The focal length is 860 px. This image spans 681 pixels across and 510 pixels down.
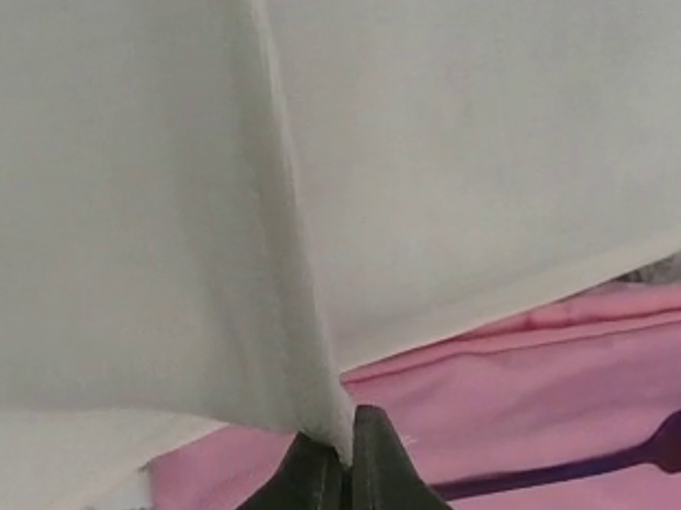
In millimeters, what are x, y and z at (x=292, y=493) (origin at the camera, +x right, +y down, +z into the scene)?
(-6, 28, 99)

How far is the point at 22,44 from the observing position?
209mm

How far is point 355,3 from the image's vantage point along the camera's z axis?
221 mm

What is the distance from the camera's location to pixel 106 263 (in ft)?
0.748

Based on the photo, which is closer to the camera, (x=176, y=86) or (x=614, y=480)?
(x=176, y=86)

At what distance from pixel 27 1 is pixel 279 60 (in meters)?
0.061

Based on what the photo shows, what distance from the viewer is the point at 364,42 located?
0.224 m

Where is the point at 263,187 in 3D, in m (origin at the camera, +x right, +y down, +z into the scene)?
(-0.020, -0.018, 0.229)

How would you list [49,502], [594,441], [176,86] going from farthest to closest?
[594,441]
[49,502]
[176,86]

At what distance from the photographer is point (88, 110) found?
0.710 ft

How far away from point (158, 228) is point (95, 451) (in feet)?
0.223

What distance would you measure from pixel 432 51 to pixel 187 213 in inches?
3.03

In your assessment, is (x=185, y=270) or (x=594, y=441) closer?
(x=185, y=270)

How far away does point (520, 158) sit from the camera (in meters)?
0.242

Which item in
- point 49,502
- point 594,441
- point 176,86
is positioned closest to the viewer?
point 176,86

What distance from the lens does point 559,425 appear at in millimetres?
264

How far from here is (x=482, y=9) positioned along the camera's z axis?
0.228m

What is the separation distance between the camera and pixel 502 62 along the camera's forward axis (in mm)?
233

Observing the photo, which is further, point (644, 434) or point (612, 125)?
point (644, 434)

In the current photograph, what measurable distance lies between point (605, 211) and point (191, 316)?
12.3 centimetres

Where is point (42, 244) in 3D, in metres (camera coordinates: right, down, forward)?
(-0.077, -0.003, 0.224)

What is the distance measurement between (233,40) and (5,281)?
8.6 centimetres
